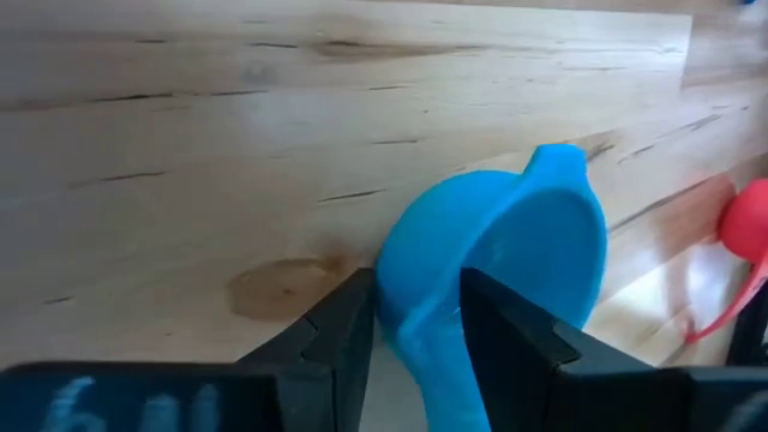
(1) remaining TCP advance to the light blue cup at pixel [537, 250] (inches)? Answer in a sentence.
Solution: The approach-axis offset between the TCP and the light blue cup at pixel [537, 250] is 0.4 inches.
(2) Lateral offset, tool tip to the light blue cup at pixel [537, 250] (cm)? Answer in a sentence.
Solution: I need to move sideways to line up with the light blue cup at pixel [537, 250], and the move is 3.5 centimetres right.
